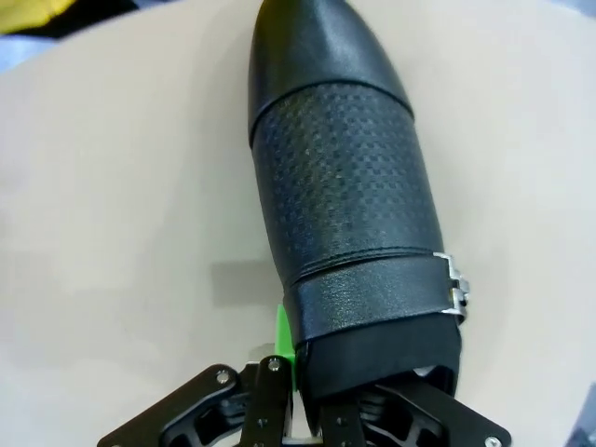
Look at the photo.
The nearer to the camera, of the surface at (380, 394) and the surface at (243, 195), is the surface at (380, 394).
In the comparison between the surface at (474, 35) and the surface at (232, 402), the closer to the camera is the surface at (232, 402).
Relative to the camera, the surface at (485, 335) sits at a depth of 21.8 cm.
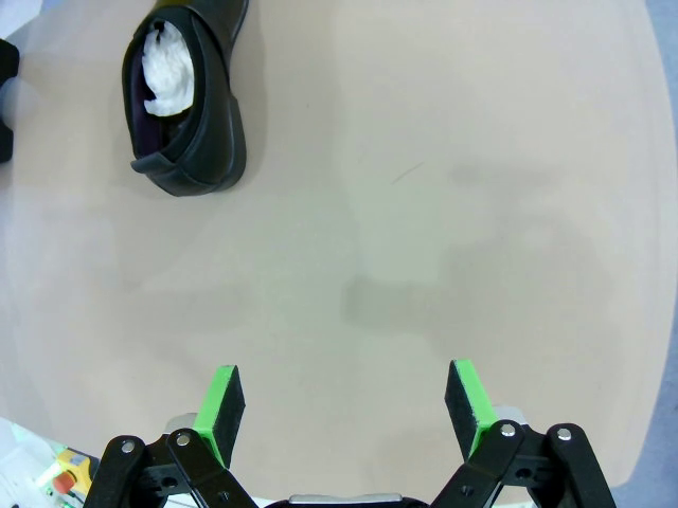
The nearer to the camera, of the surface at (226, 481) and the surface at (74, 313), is the surface at (226, 481).
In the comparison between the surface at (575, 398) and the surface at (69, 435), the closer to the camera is the surface at (575, 398).
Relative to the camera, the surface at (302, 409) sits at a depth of 32.0 cm.
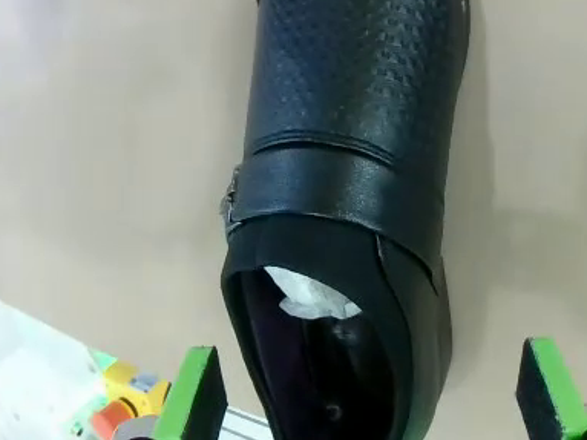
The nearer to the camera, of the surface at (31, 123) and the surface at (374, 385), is the surface at (374, 385).
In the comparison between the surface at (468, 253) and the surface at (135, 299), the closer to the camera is the surface at (468, 253).
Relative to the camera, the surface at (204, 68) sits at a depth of 27.1 cm.
